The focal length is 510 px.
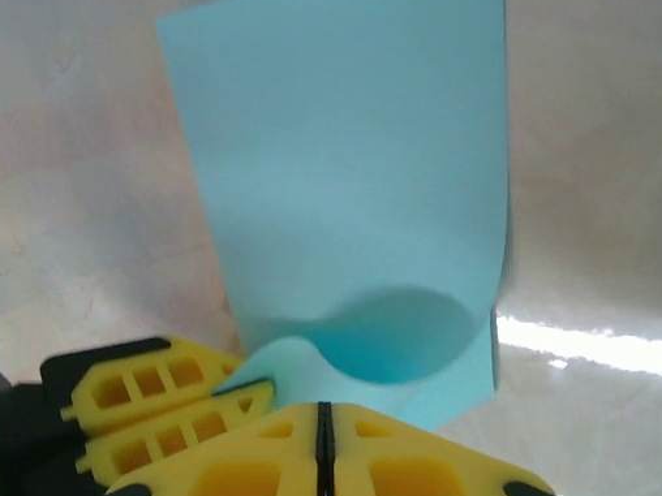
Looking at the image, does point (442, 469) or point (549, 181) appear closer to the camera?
point (442, 469)

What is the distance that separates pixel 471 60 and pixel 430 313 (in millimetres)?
61

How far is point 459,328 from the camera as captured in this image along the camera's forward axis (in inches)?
5.03

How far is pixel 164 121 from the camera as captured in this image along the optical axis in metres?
0.167

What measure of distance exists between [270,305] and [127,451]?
2.34 inches

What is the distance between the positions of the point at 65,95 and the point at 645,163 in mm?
199

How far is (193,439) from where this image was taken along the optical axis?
149mm

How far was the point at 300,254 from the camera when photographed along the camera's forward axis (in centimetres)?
15.1

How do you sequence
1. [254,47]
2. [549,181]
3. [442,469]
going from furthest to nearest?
[254,47]
[549,181]
[442,469]

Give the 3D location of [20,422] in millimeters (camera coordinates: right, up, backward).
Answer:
(-82, -46, -134)

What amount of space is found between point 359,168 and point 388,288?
33mm

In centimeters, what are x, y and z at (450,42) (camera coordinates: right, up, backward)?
(2.4, 4.2, -10.3)

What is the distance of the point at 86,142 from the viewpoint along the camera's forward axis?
202 mm

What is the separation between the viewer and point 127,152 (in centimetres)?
18.7

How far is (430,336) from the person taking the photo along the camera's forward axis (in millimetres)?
134

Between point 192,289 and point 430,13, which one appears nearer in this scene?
point 430,13

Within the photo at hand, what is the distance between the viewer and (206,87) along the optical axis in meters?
0.149

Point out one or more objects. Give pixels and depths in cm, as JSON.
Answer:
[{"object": "paper", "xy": [349, 210], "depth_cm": 13.4}]
